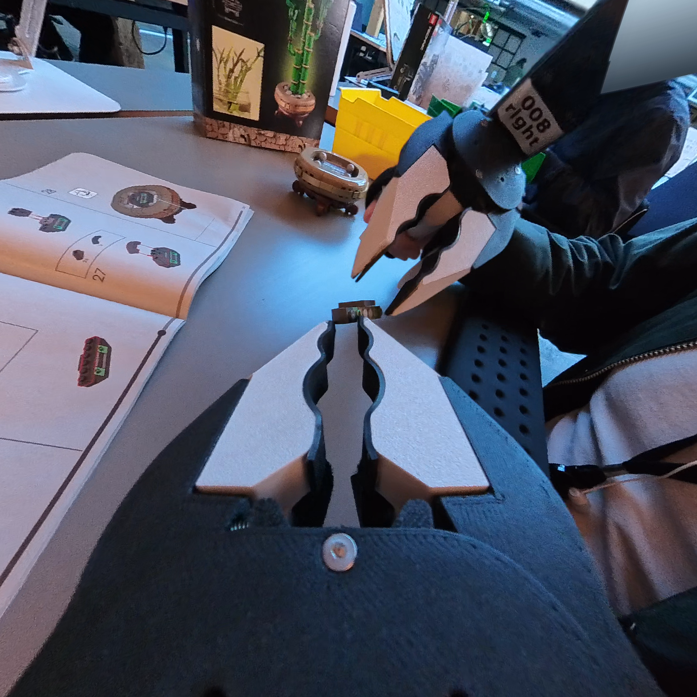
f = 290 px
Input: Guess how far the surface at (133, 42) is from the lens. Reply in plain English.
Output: About 202.0 cm from the camera.
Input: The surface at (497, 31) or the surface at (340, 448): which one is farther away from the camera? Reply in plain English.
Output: The surface at (497, 31) sits farther back.
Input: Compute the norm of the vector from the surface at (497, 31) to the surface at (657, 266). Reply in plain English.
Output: approx 716.9 cm
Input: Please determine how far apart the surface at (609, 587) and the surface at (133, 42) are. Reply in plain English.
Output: Roughly 335.4 cm.
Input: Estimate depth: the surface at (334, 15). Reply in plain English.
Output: 40.1 cm from the camera.
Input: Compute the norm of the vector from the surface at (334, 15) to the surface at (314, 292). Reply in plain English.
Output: Somewhere around 41.8 cm.
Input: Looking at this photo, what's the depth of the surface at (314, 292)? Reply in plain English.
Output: Roughly 28.6 cm.
